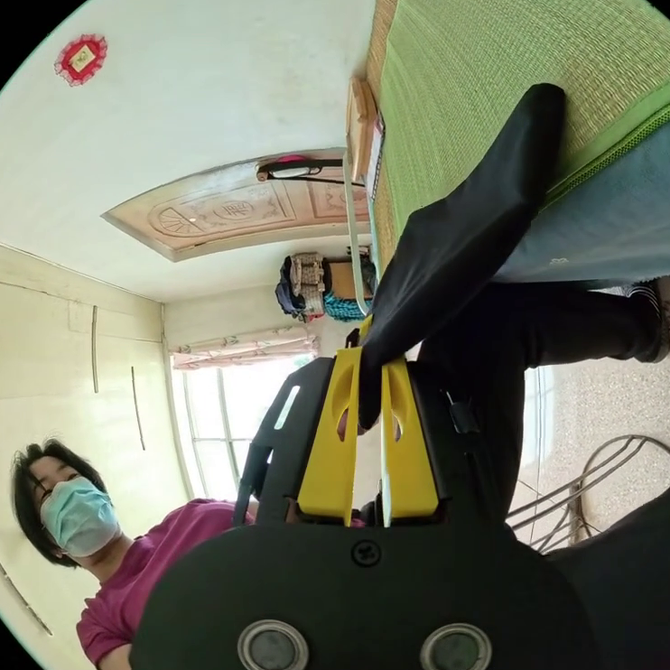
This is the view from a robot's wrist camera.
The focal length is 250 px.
pixel column 184, row 323 depth (from camera): 3.69 m.
larger camera distance pixel column 181, row 265 or pixel column 215, row 411: Pixel column 215, row 411.
pixel column 169, row 340 to pixel column 227, row 199 straight line: 2.85 m.
true distance pixel column 184, row 323 to pixel column 189, row 312: 0.18 m.
pixel column 155, row 302 → pixel column 181, row 265 length: 1.42 m.
farther one between pixel column 189, row 312 and pixel column 227, row 199: Pixel column 189, row 312.
measured depth of pixel column 169, row 340: 3.70 m.
